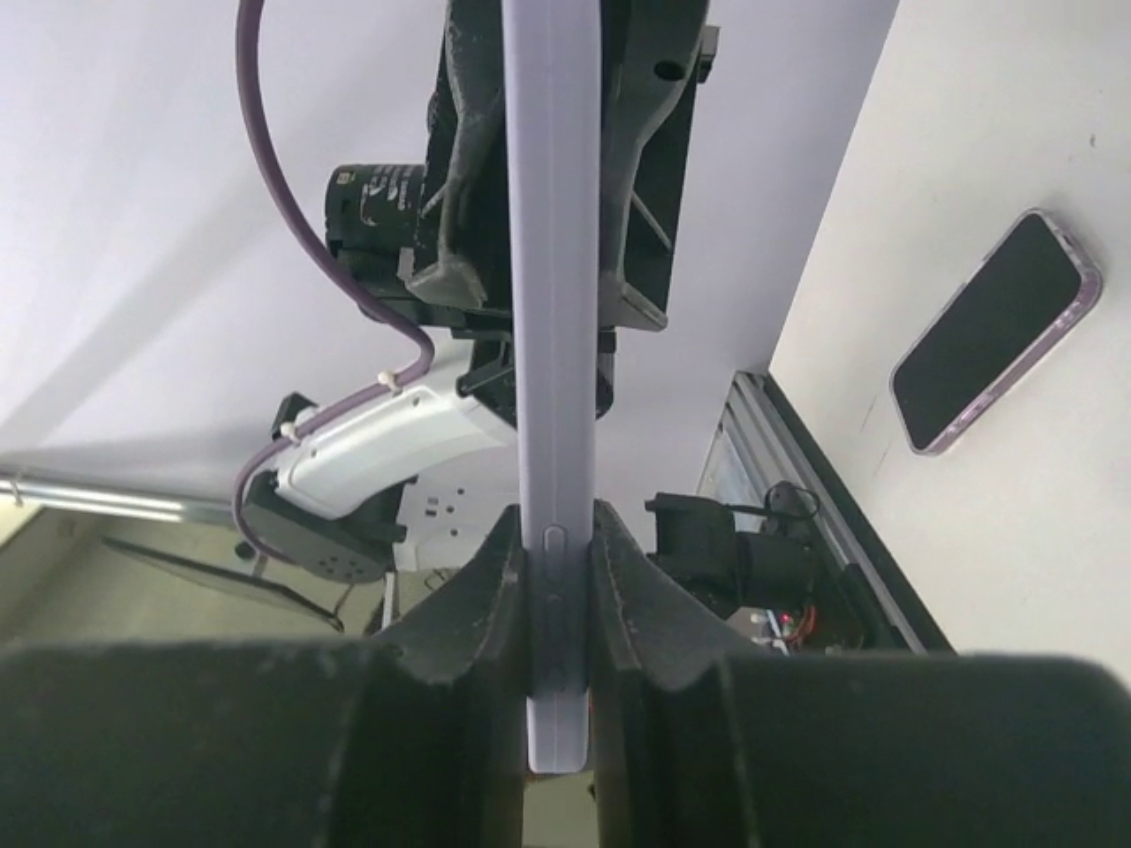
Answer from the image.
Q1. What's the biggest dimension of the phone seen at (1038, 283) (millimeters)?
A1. 147 mm.

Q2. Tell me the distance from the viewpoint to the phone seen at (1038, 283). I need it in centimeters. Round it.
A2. 36 cm.

